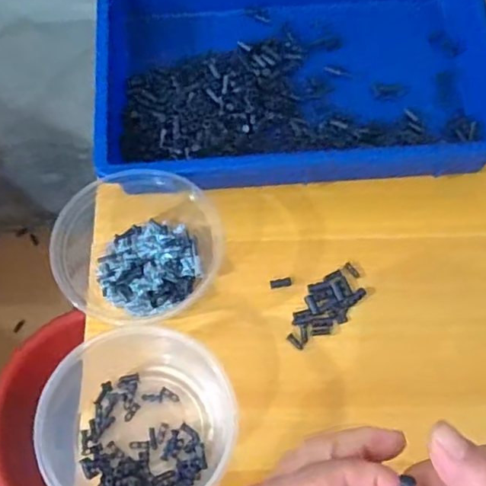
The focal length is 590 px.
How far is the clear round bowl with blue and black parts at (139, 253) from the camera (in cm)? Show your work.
Edges: (48, 249), (223, 249)
True size ~ 14.9 cm
Size in the image = 223 - 48 = 175 px
Depth = focal length * true size / size in the image = 590 * 14.9 / 175 = 50.2 cm
